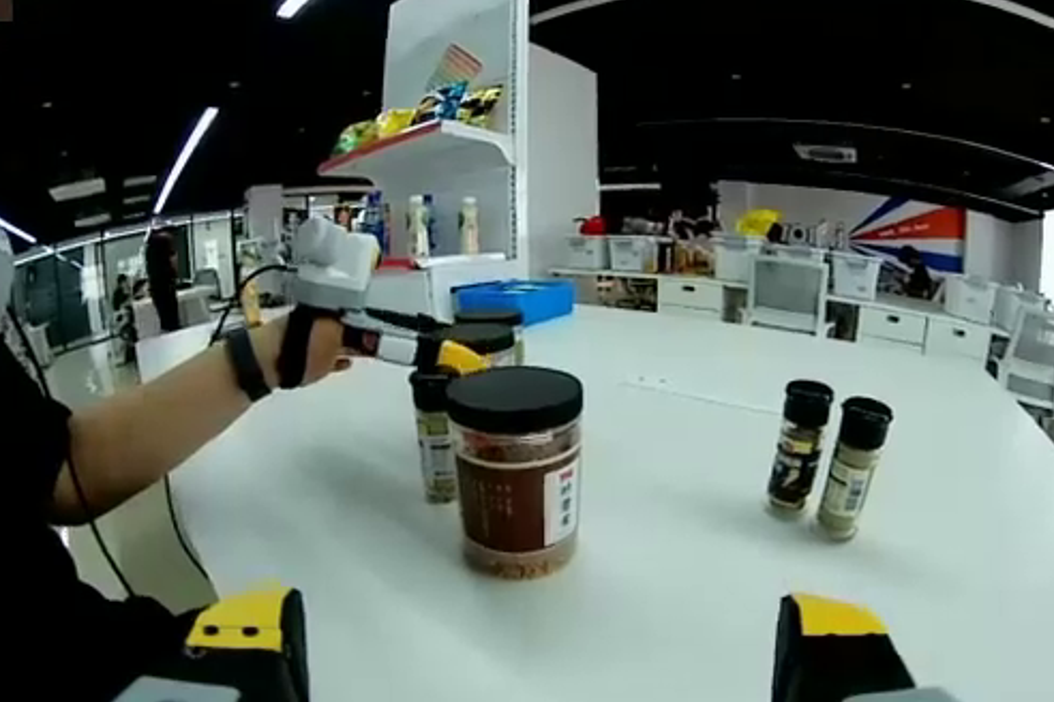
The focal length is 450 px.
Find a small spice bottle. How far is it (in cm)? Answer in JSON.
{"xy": [427, 386], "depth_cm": 33.8}
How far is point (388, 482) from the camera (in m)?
0.40
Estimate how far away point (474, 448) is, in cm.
25.2
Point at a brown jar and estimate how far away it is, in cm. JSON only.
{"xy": [517, 414], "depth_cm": 24.0}
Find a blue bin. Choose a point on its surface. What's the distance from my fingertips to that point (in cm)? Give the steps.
Where the fingertips would meet: pixel (580, 566), depth ≈ 12.8 cm
Blue bin: pixel (543, 300), depth ≈ 110.5 cm
Ahead = object depth − fingertip depth = 110.5 − 12.8 = 97.7 cm
Right of the fingertips ≈ -1.1 cm
Down from the fingertips ≈ -25.7 cm
Straight-line distance = √(ahead² + right² + down²) = √(97.7² + (-1.1)² + (-25.7)²) = 101.0 cm
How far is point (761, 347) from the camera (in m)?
0.87
